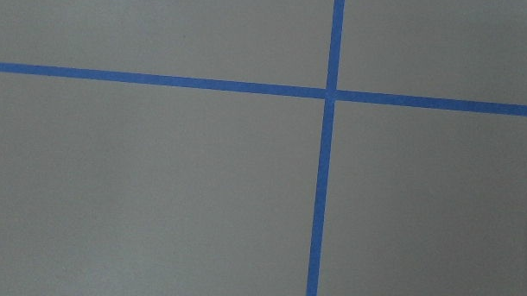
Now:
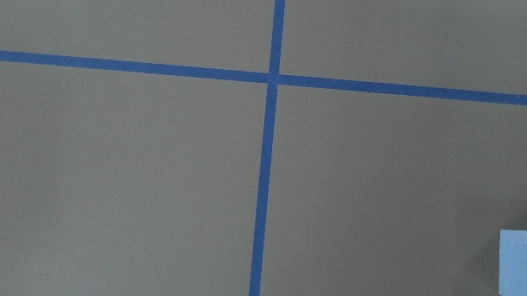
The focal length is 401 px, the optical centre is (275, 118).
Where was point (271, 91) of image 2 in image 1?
[328, 106]
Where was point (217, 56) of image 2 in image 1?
[274, 72]
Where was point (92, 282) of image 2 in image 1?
[152, 292]
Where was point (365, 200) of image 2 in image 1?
[425, 219]
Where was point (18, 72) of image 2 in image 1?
[86, 88]
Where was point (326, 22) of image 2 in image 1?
[384, 37]
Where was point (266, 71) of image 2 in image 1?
[323, 86]
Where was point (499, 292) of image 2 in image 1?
out of view
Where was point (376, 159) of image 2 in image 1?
[436, 176]
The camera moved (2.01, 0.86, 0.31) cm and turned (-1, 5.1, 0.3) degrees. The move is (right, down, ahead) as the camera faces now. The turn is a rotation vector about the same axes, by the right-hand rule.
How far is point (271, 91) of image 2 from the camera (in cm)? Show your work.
Match in image 1: (328, 106)
Lens distortion: small
Corrected for the turn = (328, 106) rotated by (1, -5.1, -0.3) degrees = (292, 99)
Parallax in x = 292 - 271 = 21 px
Pixels from centre = 292 - 275 = 17 px
Depth = (focal length * move right - pixels from centre * move ahead) / parallax = (401 * 2.01 - 17 * 0.31) / 21 = (806.01 - 5.27) / 21 = 800.74 / 21 = 38.1 cm
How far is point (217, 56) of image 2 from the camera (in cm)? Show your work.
Match in image 1: (274, 72)
Lens distortion: small
Corrected for the turn = (274, 72) rotated by (1, -5.1, -0.3) degrees = (238, 65)
Parallax in x = 238 - 217 = 21 px
Pixels from centre = 238 - 275 = -37 px
Depth = (focal length * move right - pixels from centre * move ahead) / parallax = (401 * 2.01 - (-37) * 0.31) / 21 = (806.01 - (-11.47)) / 21 = 817.48 / 21 = 38.9 cm
